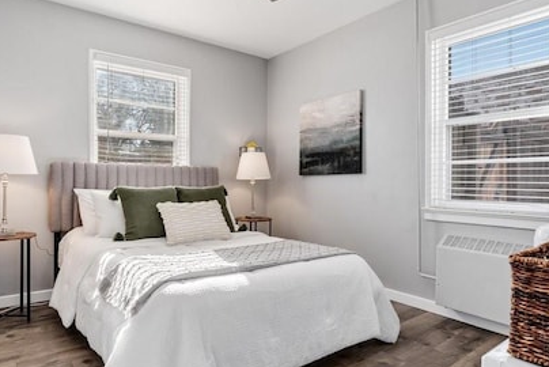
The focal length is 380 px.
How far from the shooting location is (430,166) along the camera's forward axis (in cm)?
327

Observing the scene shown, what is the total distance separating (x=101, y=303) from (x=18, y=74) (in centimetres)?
226

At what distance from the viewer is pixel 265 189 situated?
16.1 feet

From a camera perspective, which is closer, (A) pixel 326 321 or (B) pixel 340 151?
(A) pixel 326 321

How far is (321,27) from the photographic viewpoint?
3994 millimetres

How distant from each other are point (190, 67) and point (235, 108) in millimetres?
722

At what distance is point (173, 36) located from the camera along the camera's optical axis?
403 centimetres

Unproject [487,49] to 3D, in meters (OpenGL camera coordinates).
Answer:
(1.61, 1.02, -3.02)

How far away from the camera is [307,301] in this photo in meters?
2.11

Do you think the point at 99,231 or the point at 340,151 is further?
the point at 340,151

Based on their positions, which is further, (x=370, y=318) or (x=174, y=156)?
(x=174, y=156)

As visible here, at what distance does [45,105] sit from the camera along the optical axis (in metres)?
3.21

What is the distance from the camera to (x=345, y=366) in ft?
7.53

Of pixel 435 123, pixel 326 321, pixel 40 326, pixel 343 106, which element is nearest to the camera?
pixel 326 321

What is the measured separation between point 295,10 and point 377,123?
1308 millimetres

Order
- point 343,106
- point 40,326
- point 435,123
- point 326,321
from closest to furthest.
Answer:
point 326,321 < point 40,326 < point 435,123 < point 343,106

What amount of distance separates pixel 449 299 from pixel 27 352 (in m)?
3.03

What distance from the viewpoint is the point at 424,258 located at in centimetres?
331

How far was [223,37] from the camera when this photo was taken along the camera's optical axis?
415 centimetres

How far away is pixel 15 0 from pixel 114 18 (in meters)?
0.83

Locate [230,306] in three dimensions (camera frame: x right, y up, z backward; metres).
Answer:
(-0.22, -0.59, -1.78)

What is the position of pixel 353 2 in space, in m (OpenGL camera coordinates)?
(0.70, 1.63, -3.46)

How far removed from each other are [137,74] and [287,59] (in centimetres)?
181
